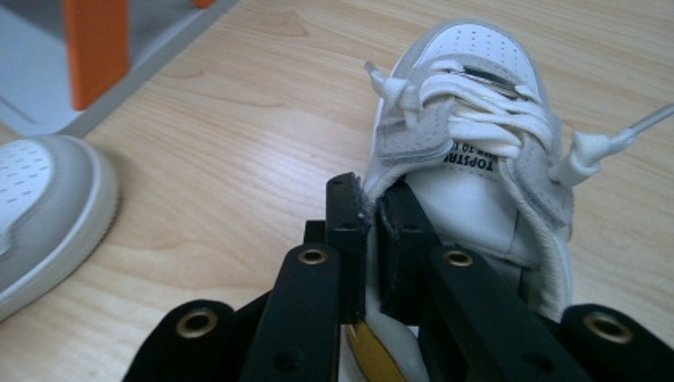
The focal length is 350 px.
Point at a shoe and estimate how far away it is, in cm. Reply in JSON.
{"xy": [58, 175], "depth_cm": 15.8}
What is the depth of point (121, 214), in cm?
18.7
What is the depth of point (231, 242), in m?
0.177
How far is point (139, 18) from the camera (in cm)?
24.2
